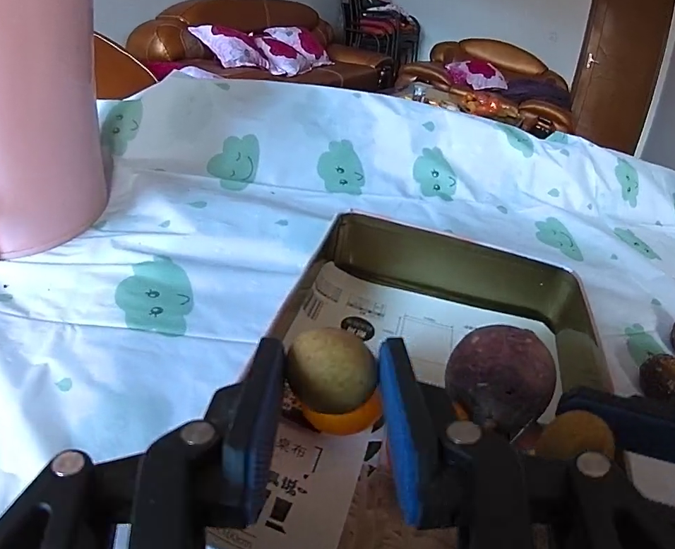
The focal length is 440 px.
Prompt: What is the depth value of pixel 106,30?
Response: The depth of pixel 106,30 is 195.6 cm.

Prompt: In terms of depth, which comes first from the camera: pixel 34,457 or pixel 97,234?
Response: Comparing how far pixel 34,457 and pixel 97,234 are from the camera, the nearer is pixel 34,457.

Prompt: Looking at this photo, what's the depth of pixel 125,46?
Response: The distance between the lens and pixel 125,46 is 211.9 cm.

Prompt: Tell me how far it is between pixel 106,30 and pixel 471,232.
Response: The distance separating pixel 106,30 and pixel 471,232 is roughly 256.6 cm.

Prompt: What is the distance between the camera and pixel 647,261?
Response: Pixel 647,261 appears at a camera distance of 34.4 cm.

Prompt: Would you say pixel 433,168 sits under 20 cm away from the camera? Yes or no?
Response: no

